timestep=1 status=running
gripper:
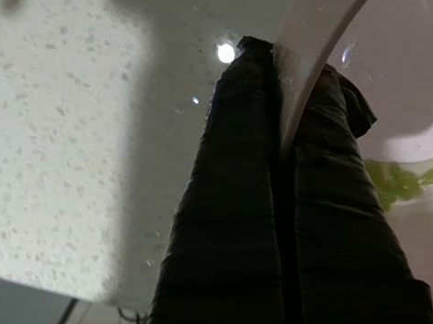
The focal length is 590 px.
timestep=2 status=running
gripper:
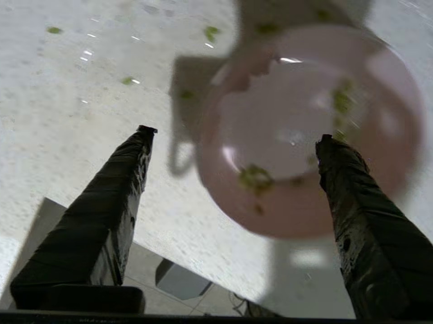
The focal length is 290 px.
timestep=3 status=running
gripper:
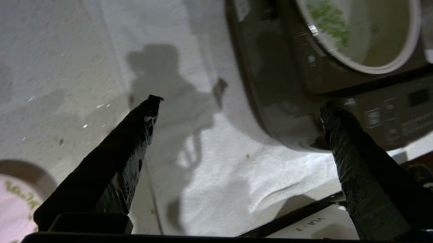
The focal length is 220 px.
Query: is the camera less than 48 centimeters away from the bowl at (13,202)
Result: Yes
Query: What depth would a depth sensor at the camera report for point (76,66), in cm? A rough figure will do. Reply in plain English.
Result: 32 centimeters or so.
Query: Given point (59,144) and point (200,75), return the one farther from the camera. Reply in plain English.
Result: I'd go with point (200,75).
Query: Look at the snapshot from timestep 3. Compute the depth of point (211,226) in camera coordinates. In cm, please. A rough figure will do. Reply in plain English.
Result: Around 38 centimeters.
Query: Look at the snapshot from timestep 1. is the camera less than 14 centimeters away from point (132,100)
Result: No
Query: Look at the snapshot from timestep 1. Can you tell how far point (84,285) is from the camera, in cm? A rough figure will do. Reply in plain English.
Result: About 34 centimeters.
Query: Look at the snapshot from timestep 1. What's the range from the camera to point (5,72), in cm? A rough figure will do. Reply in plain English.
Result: Its depth is about 26 centimeters.
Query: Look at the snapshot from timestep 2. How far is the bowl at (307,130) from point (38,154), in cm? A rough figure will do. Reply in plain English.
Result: approx 19 centimeters
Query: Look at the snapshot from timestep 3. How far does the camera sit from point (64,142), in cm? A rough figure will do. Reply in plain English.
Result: 31 centimeters.
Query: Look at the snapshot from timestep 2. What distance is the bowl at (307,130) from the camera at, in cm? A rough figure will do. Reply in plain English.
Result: It's 20 centimeters away.
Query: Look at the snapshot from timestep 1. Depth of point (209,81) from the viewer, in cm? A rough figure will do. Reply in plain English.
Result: Approximately 28 centimeters.
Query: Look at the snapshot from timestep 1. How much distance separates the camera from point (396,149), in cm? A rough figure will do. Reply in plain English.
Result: Looks like 19 centimeters.
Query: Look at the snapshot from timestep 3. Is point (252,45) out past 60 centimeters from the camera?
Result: No
